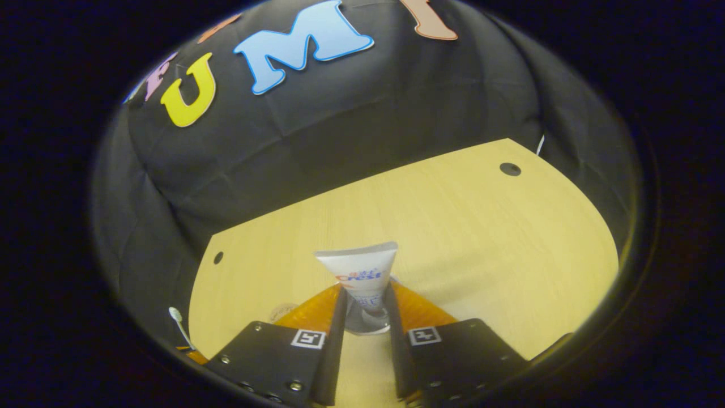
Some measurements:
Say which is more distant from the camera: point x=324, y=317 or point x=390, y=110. point x=390, y=110
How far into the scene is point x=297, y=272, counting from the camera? 29.5 centimetres
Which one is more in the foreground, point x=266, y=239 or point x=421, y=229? point x=421, y=229
